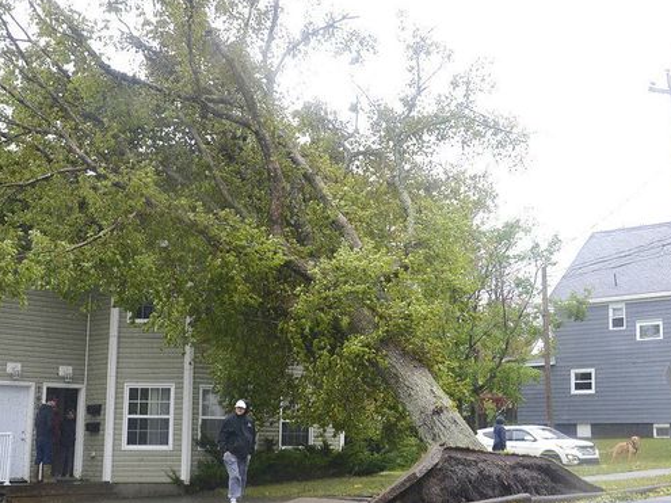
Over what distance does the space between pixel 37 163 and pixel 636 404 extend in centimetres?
2862

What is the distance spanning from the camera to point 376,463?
999 inches

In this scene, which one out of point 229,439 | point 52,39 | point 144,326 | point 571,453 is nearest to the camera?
point 229,439

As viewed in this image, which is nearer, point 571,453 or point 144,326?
point 144,326

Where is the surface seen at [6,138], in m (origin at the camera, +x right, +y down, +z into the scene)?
(-6.19, -2.11, 18.89)

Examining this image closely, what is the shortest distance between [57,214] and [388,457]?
1145 centimetres

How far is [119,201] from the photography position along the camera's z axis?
1759 centimetres

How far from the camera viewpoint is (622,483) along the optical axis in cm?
1874

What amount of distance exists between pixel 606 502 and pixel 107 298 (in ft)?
46.6

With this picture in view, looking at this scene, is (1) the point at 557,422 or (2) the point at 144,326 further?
(1) the point at 557,422

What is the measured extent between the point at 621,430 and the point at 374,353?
26232 mm

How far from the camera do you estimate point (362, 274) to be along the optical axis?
16545 millimetres

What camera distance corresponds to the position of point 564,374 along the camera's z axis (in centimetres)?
4239

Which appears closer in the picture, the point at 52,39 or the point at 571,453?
the point at 52,39

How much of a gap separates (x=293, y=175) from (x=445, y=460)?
26.3 feet

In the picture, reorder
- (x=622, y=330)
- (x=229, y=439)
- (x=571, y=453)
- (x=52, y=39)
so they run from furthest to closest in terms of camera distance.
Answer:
(x=622, y=330)
(x=571, y=453)
(x=52, y=39)
(x=229, y=439)

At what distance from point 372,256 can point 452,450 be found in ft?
12.3

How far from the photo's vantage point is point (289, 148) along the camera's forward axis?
19.7 m

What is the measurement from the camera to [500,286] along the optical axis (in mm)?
32774

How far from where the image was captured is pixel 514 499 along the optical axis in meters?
14.6

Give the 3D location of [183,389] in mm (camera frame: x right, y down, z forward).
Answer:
(-3665, 3348, 23927)

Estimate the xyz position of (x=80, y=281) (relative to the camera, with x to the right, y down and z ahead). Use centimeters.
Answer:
(-479, 57, 1878)

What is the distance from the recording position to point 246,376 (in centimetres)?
2102
